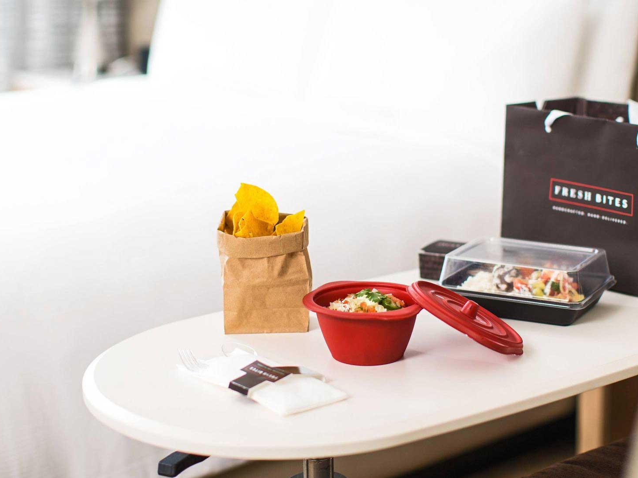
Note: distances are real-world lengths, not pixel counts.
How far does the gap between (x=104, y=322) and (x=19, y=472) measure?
23 centimetres

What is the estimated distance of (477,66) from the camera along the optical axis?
1.73m

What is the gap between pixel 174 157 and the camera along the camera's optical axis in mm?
1598

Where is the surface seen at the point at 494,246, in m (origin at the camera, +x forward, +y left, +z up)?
(1.16, -0.26, -0.01)

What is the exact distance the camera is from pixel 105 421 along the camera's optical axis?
0.74m

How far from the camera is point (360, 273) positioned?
139cm

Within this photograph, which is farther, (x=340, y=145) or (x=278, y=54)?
(x=278, y=54)

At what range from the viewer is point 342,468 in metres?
1.40

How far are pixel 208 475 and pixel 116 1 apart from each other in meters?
3.25

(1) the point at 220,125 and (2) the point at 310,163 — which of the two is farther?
(1) the point at 220,125

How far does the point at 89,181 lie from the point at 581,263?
0.87 metres

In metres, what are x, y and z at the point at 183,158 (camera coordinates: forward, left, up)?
(1.59, 0.27, 0.16)

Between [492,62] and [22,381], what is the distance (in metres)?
1.17

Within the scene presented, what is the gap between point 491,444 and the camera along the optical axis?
164 centimetres

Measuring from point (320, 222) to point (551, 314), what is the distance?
0.52m

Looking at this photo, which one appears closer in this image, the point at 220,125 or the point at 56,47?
the point at 220,125

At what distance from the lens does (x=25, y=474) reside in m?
1.09

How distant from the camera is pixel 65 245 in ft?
3.87

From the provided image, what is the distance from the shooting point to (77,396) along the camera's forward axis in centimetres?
112

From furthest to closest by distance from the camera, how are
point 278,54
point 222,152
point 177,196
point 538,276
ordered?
point 278,54 → point 222,152 → point 177,196 → point 538,276

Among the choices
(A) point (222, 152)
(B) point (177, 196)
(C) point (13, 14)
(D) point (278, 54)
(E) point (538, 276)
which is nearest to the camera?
(E) point (538, 276)

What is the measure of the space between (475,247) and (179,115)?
1063mm

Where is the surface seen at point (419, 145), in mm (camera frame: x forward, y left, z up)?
(1680, -215, 200)
